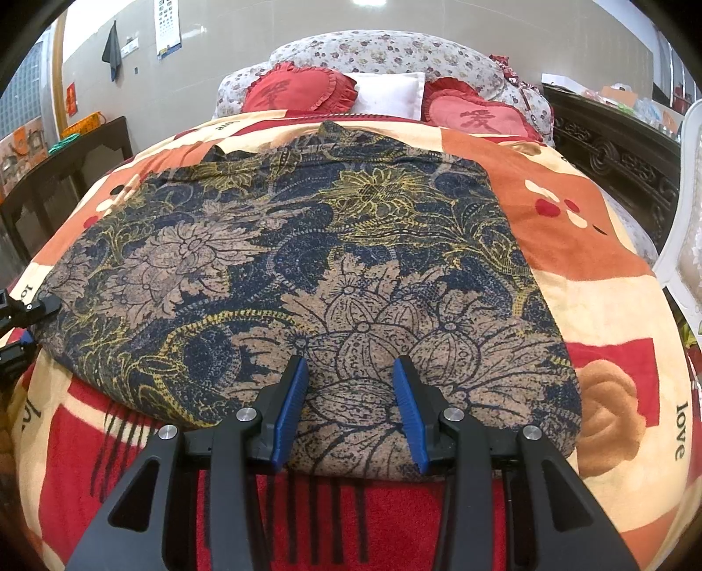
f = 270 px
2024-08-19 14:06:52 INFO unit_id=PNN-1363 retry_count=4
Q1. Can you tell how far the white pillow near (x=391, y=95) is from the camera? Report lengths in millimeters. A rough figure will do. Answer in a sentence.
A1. It's 649 mm away.

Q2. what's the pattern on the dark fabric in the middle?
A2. It has large brownish flowers and yellow vine-like floral motifs on a dark blue background.

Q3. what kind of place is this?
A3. a bedroom, at a bed

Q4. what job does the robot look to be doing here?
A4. handling or folding cloth

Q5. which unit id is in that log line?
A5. The unit id is PNN-1363.

